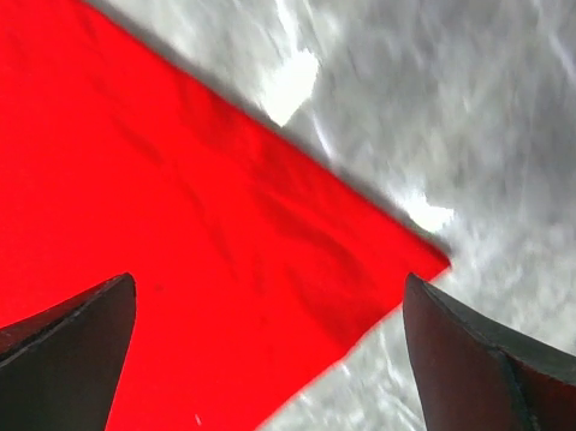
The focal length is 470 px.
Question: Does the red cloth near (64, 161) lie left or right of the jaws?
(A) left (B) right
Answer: A

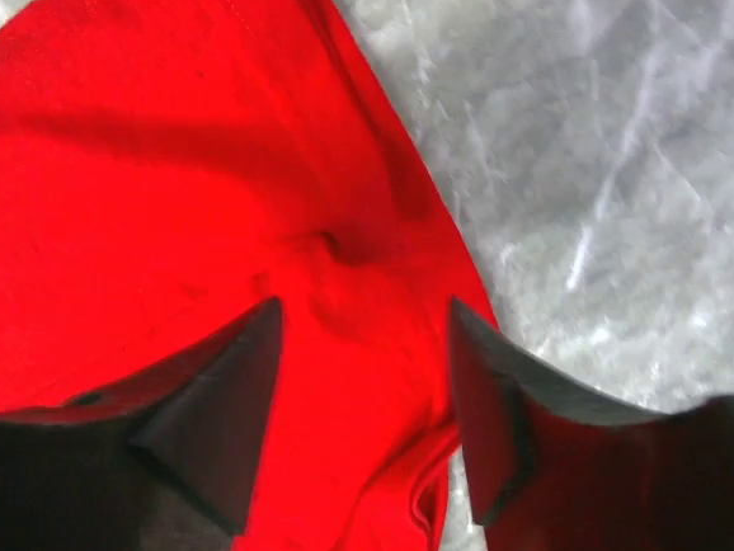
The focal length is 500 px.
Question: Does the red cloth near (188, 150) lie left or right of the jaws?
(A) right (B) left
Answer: B

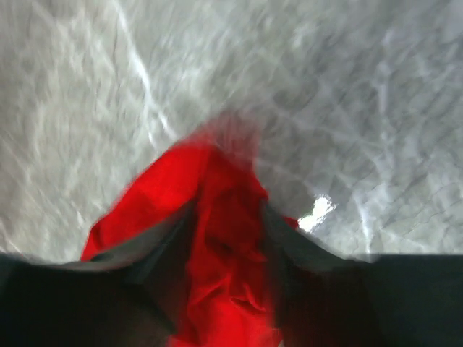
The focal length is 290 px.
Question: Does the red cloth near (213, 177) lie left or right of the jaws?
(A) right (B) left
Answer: B

